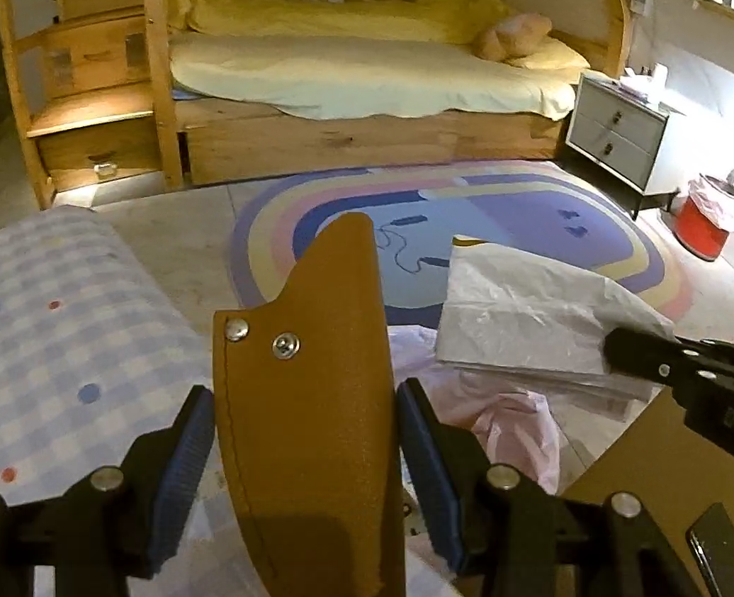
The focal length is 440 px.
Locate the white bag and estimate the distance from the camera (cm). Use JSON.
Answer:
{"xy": [533, 308], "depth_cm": 19.6}

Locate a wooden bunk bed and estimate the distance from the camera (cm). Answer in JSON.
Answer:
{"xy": [363, 81], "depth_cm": 121.4}

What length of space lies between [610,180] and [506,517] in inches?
73.91

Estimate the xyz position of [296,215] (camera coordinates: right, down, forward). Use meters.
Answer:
(-0.191, -0.229, 1.172)

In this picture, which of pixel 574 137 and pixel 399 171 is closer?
pixel 399 171

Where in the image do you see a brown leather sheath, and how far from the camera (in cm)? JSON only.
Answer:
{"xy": [313, 436], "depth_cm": 11.1}

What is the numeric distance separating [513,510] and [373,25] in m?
2.39

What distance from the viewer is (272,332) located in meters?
0.12

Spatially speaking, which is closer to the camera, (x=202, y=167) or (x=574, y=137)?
(x=202, y=167)

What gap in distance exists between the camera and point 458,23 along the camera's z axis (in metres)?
2.14

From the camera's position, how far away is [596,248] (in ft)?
4.04

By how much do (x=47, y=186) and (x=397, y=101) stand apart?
1177 millimetres

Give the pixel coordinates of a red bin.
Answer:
[703, 230]

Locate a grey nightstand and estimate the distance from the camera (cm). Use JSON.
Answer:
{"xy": [618, 138], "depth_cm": 138.0}

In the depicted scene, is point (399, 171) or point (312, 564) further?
point (399, 171)

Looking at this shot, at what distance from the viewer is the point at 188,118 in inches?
43.10

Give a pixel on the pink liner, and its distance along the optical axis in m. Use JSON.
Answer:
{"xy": [504, 415], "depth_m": 0.472}

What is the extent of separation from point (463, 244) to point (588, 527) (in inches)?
6.48

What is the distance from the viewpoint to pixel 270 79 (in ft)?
3.58

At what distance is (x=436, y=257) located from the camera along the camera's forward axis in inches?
42.74

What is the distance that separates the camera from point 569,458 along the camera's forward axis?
690 millimetres

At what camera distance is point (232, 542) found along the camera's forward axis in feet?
0.55

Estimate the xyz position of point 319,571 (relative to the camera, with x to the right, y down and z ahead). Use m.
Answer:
(-0.010, 0.070, 0.097)
